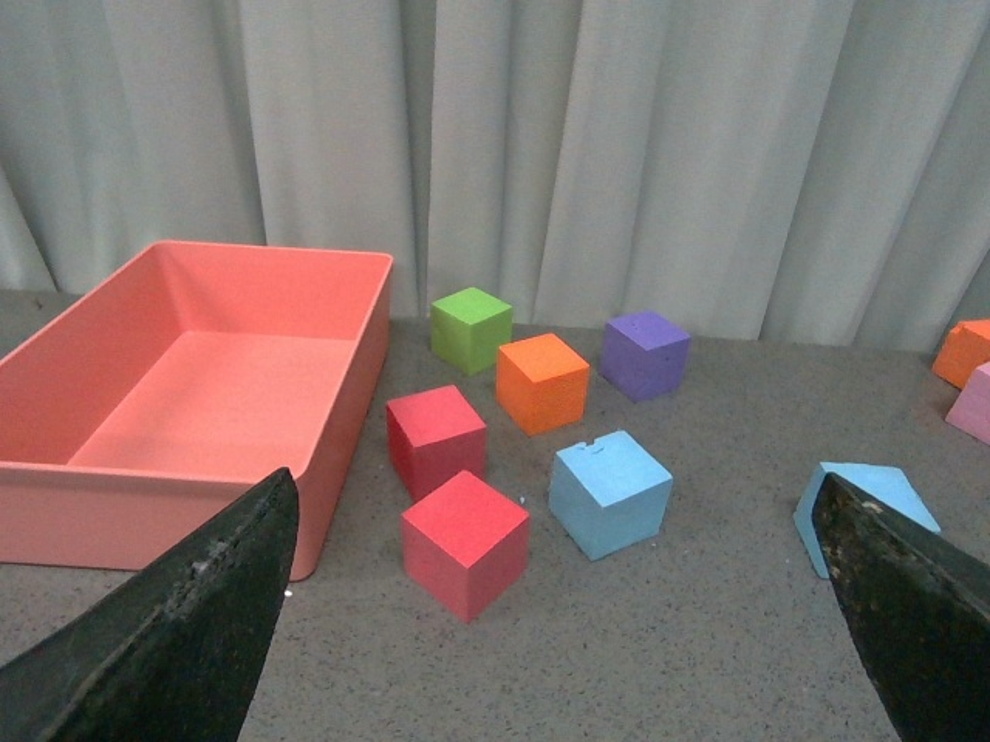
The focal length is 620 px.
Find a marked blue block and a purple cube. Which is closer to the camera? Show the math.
Marked blue block: at (610, 487), depth ~ 42.0 cm
Purple cube: at (644, 348), depth ~ 57.5 cm
Comparison: 42.0 < 57.5
Closer to the camera: marked blue block
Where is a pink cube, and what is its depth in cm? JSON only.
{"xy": [466, 534], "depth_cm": 37.8}
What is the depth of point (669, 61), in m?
0.579
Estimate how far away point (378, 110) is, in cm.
60.4
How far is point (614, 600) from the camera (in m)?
0.413
